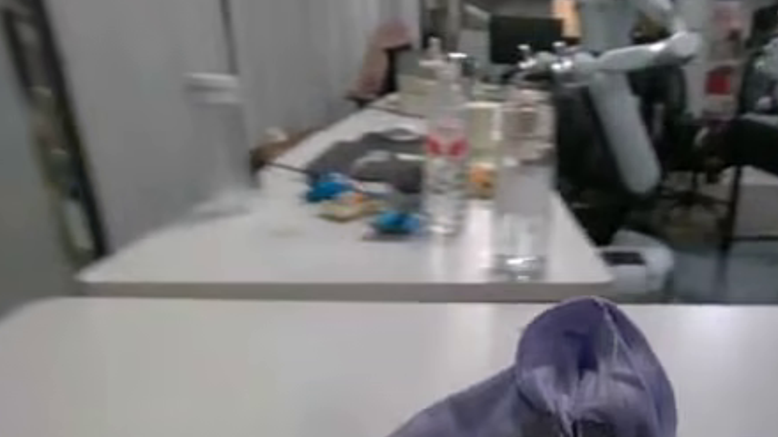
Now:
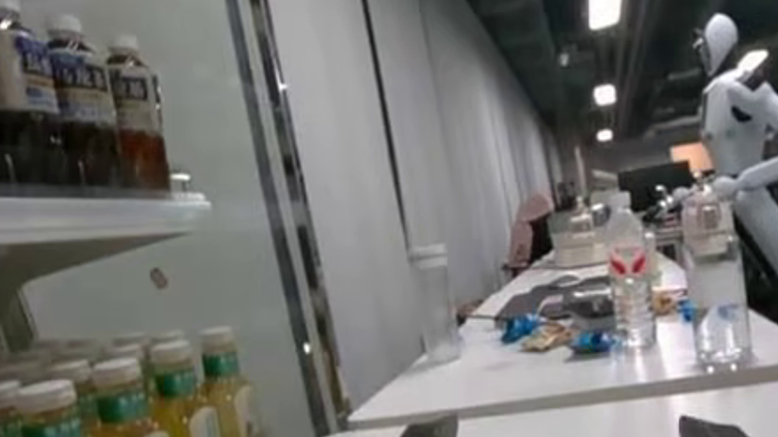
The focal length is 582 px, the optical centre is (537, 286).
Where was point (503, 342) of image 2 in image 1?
[304, 200]
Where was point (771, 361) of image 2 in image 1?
[565, 278]
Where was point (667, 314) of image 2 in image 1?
[487, 198]
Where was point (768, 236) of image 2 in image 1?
[615, 124]
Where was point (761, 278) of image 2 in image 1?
[602, 164]
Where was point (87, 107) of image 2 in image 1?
out of view
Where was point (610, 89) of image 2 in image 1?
out of view
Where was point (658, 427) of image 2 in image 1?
[427, 340]
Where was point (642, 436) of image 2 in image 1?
[407, 348]
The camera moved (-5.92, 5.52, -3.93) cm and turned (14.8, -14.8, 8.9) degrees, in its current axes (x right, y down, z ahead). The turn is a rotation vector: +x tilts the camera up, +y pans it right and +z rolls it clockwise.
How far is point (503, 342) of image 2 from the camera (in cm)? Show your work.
Match in image 1: (304, 200)
Lens distortion: small
With the camera's turn undone = (304, 200) rotated by (-14.8, 14.8, -8.9) degrees = (467, 376)
Disparity in x = 467 - 503 = -36 px
Pixels from centre = 467 - 537 = -70 px
Depth = (focal length * move right - pixels from centre * move ahead) / disparity = (582 * (-5.92) - (-70) * (-3.93)) / (-36) = (-3445.44 - 275.1) / (-36) = -3720.54 / (-36) = 103.3 cm
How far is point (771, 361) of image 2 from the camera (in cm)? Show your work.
Match in image 1: (565, 278)
Lens distortion: small
With the camera's turn undone = (565, 278) rotated by (-14.8, 14.8, -8.9) degrees = (735, 418)
Disparity in y = 418 - 361 = 57 px
Pixels from centre = 418 - 286 = 132 px
Depth = (focal length * move down - pixels from centre * move ahead) / disparity = (582 * 5.52 - 132 * (-3.93)) / 57 = (3212.64 - (-518.76)) / 57 = 3731.4 / 57 = 65.5 cm
